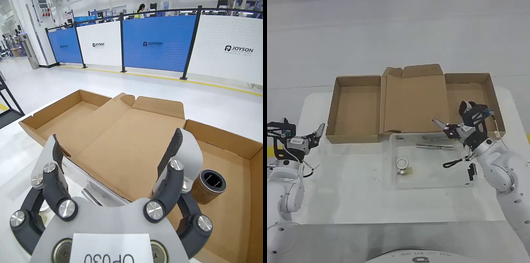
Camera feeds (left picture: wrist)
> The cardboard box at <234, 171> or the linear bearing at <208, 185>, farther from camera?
cardboard box
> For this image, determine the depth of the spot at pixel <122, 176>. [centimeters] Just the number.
26.9
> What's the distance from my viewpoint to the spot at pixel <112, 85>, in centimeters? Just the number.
238.0
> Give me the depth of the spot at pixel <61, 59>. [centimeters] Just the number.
367.5
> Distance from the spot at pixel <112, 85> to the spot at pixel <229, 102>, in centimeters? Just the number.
194.7
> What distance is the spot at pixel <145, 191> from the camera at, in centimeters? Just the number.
24.3
